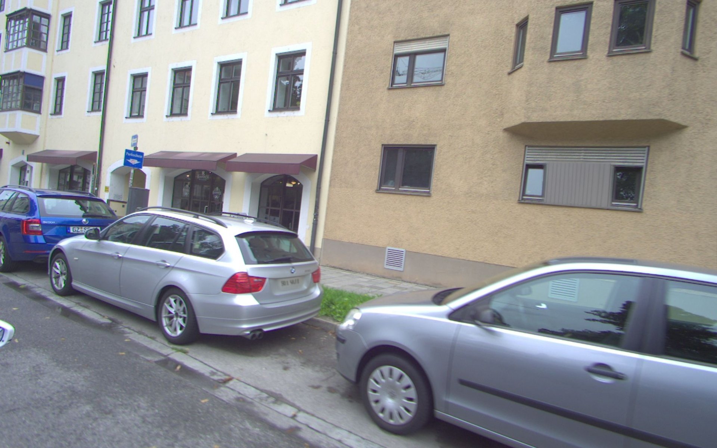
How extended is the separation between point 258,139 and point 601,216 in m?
10.1

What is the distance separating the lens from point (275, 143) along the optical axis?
1203 centimetres

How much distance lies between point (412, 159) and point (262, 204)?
5397mm

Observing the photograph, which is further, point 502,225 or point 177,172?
point 177,172

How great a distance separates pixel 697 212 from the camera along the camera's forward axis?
705 cm

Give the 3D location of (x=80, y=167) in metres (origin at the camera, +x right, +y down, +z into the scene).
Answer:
(-14.58, -3.32, 19.22)

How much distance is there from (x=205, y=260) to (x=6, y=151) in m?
26.0

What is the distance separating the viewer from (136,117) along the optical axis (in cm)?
1598

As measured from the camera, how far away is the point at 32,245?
19.8ft

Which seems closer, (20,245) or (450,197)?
(20,245)

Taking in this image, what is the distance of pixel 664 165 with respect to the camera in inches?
289

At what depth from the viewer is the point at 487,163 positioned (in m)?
8.88

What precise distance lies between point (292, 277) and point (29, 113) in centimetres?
2325

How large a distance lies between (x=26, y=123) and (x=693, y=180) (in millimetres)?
27205

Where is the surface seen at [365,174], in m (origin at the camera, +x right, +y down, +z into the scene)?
(0.16, -1.63, 10.40)

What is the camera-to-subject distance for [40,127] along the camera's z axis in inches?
769

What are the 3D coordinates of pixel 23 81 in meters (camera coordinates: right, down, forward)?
(-17.50, -7.62, 19.14)

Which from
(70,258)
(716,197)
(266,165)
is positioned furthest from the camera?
(266,165)

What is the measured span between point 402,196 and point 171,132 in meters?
10.2

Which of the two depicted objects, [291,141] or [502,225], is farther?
[291,141]

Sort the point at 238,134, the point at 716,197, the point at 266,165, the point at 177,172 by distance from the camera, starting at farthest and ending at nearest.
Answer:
the point at 177,172 → the point at 238,134 → the point at 266,165 → the point at 716,197

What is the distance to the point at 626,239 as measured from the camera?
757cm

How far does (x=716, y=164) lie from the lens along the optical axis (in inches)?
274
